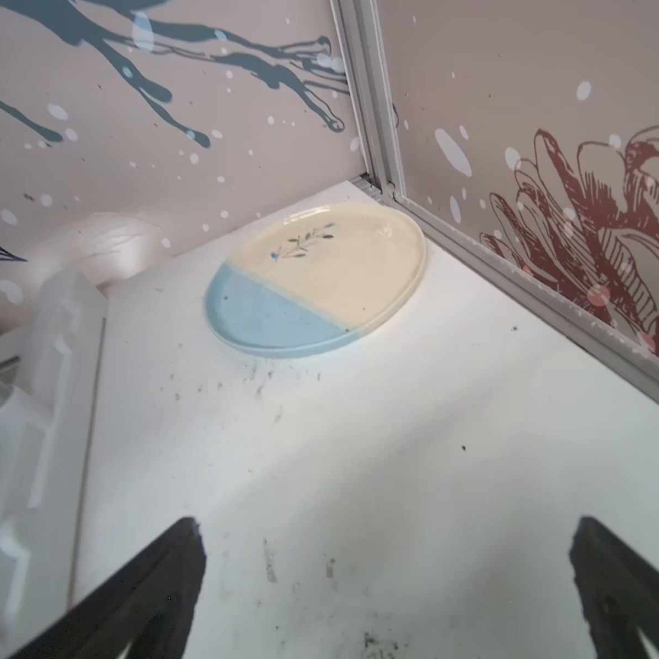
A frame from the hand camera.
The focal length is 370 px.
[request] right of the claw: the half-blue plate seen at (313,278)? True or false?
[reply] false
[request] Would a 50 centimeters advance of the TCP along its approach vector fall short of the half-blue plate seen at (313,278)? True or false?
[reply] false
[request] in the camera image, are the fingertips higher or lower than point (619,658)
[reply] higher
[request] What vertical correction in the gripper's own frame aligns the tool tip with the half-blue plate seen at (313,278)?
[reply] down: 2.7 centimeters
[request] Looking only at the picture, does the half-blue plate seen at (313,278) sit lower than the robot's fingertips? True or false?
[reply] false
